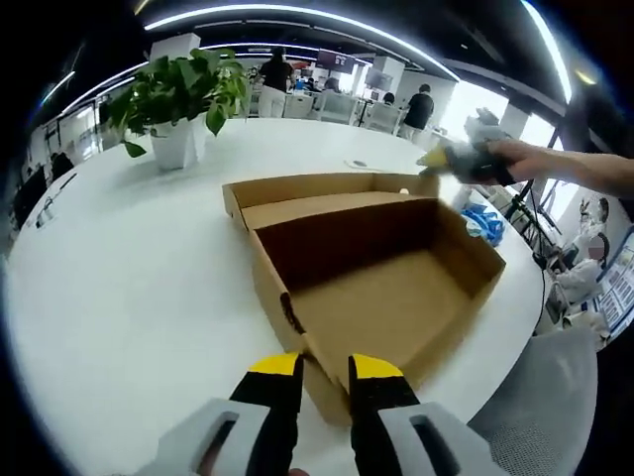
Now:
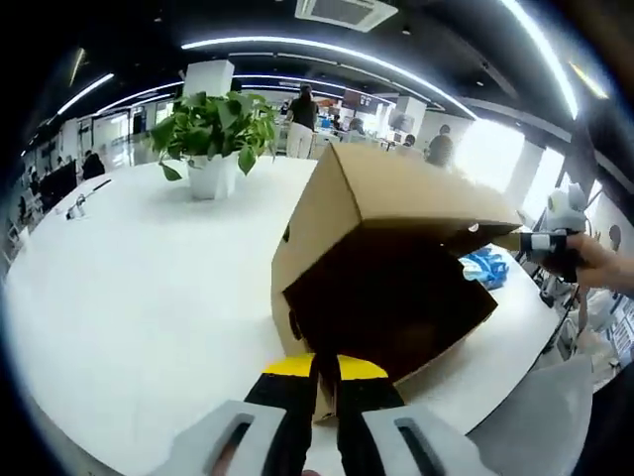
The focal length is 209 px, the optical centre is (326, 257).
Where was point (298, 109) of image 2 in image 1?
[269, 72]
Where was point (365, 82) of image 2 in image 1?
[340, 43]
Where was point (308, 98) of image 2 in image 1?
[280, 60]
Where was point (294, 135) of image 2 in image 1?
[266, 98]
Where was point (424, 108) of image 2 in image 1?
[402, 68]
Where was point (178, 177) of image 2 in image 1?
[142, 151]
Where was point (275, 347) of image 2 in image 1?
[268, 334]
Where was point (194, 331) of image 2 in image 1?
[171, 328]
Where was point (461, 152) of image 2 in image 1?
[442, 112]
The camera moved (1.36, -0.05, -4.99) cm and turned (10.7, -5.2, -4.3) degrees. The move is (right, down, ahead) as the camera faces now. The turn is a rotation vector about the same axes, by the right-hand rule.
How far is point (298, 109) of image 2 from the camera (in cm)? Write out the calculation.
Match in image 1: (269, 72)
Lens distortion: too large to triangulate
Depth ~ 209.7 cm
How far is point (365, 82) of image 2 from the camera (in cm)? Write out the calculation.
Match in image 1: (340, 43)
Lens distortion: too large to triangulate
Depth ~ 419.6 cm
